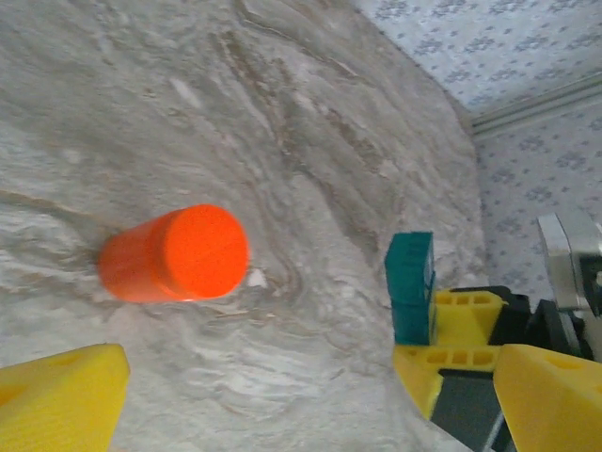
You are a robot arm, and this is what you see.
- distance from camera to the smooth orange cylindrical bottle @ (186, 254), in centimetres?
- 18.6 centimetres
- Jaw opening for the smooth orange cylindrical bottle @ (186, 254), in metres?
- 0.046 metres
